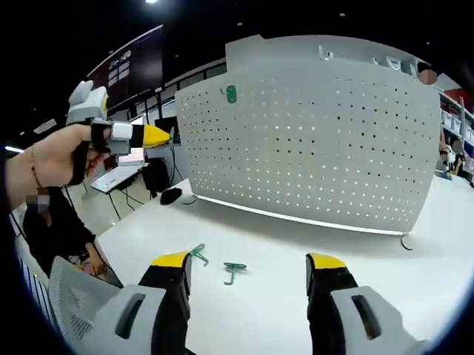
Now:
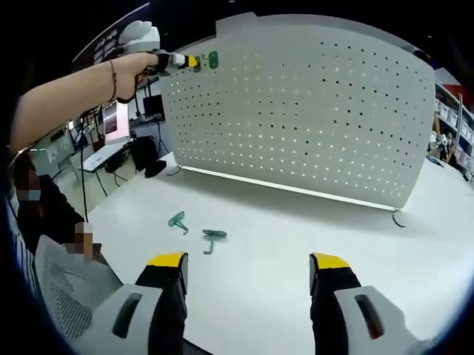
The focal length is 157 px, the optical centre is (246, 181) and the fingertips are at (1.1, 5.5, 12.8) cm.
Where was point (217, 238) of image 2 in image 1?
[237, 270]
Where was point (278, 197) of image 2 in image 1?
[293, 229]
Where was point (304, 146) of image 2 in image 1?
[318, 182]
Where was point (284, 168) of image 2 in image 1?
[300, 203]
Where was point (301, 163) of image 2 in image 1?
[315, 197]
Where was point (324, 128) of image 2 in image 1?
[338, 164]
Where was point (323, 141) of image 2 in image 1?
[337, 177]
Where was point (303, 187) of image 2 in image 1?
[317, 219]
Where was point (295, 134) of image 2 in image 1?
[310, 170]
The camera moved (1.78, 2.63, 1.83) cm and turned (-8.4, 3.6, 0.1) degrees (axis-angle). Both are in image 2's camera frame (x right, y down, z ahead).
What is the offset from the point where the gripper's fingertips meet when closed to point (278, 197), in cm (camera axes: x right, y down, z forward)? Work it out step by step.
Same point in image 1: (293, 229)
Lens distortion: small
Corrected for the turn = (293, 229) rotated by (8.4, -3.6, -0.1) degrees = (281, 204)
Shift in y = 204 - 197 = 7 px, too small to triangulate
Depth by eye ~ 35.6 cm
Right of the camera = (x - centre x) * depth / focal length = (278 - 246) * 35.6 / 157 = 7.3 cm
Down from the camera = (y - centre y) * depth / focal length = (197 - 181) * 35.6 / 157 = 3.6 cm
Offset = (right, down, depth) - fingertips = (7.3, 3.6, 35.6) - (1.1, 5.5, 12.8) = (6.2, -1.9, 22.8) cm
If I closed now, would that point be between the fingertips? no
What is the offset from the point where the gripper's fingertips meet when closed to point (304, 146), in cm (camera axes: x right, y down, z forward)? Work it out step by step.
Same point in image 1: (318, 182)
Lens distortion: too large to triangulate
Depth by eye ~ 30.3 cm
Right of the camera ~ 11.9 cm
Down from the camera ~ -7.2 cm
Offset = (right, down, depth) - fingertips = (11.9, -7.2, 30.3) - (1.1, 5.5, 12.8) = (10.8, -12.7, 17.5) cm
If I closed now, would that point be between the fingertips? no
